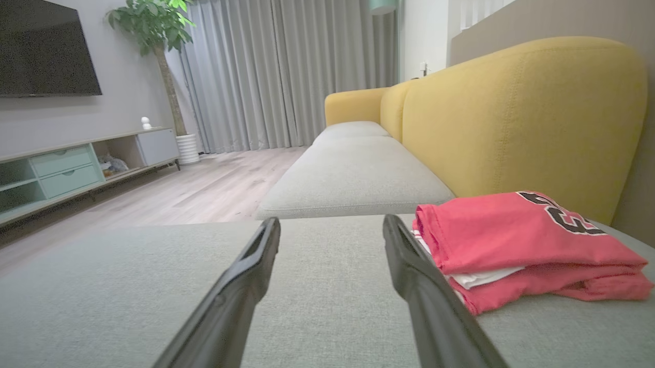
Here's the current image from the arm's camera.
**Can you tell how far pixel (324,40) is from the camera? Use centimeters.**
343.7 centimeters

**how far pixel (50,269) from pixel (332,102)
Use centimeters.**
269.7 centimeters

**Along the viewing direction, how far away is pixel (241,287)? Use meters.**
0.073 meters

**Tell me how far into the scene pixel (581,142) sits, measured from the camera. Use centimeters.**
49.2 centimeters

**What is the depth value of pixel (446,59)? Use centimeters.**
165.9 centimeters

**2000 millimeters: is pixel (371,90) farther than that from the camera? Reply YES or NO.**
YES

